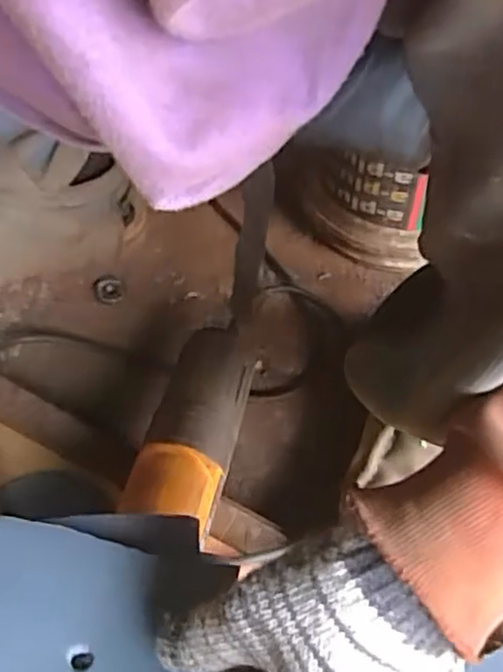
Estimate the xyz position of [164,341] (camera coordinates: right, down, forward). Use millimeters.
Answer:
(-74, 9, 594)

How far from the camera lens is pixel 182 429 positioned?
0.436 m

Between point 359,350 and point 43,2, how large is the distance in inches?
11.95

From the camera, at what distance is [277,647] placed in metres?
0.255

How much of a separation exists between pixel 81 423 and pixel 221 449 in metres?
0.133

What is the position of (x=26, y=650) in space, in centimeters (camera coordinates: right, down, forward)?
(-10.9, 15.3, 31.2)

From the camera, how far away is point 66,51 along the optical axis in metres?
0.162

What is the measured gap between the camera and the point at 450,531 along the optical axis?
0.785 ft

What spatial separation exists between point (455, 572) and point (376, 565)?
28 mm

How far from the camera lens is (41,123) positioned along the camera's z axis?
10.14 inches

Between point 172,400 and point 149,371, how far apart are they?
0.390 ft

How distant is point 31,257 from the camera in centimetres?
56.7

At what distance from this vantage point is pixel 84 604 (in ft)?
1.074

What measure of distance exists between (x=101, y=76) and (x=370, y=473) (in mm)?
341

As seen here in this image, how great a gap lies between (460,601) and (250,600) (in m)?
0.082

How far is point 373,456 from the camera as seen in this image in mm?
448

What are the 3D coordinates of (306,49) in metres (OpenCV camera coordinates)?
(0.014, -0.072, 0.190)

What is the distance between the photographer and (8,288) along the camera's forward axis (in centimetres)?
61.4
